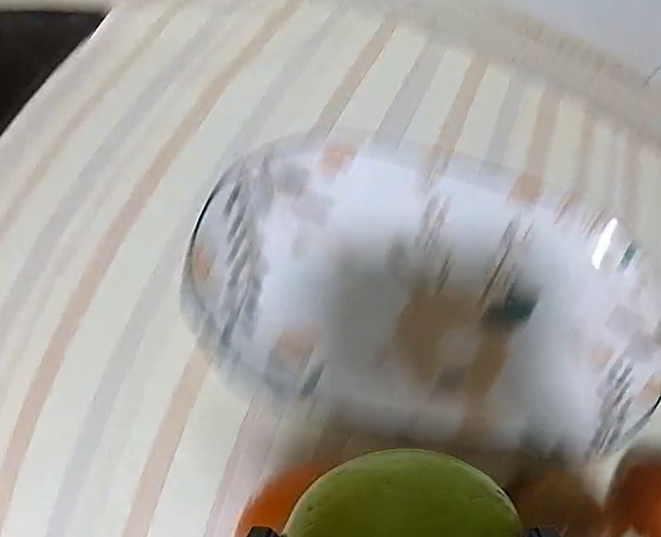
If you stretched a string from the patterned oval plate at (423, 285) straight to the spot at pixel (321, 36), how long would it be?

24.7 centimetres

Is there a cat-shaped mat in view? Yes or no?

no

